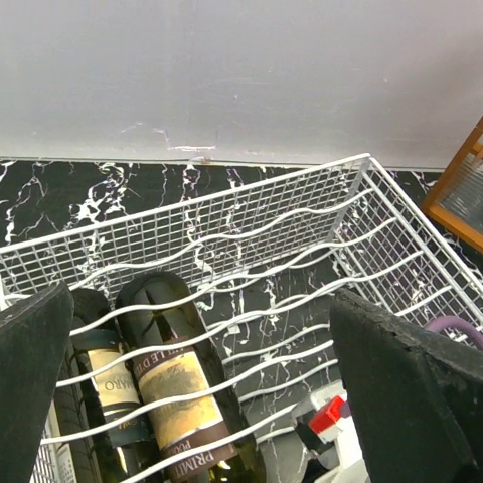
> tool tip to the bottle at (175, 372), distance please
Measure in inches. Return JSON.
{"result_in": 8.7}
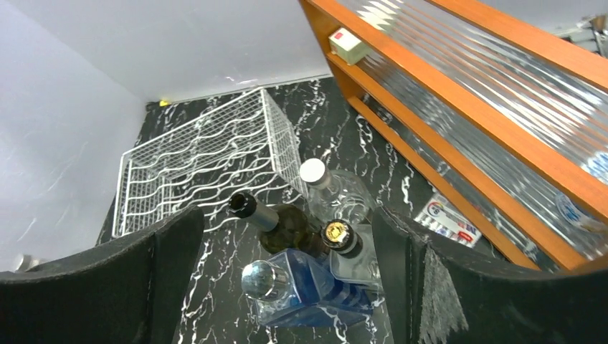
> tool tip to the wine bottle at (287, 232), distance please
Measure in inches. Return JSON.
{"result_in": 10.1}
